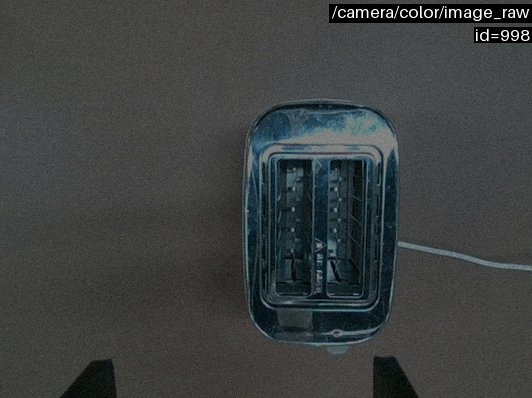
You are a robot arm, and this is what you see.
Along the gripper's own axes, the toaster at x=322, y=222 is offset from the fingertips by 6.2 cm to the right, 1.2 cm up and 27.7 cm forward.
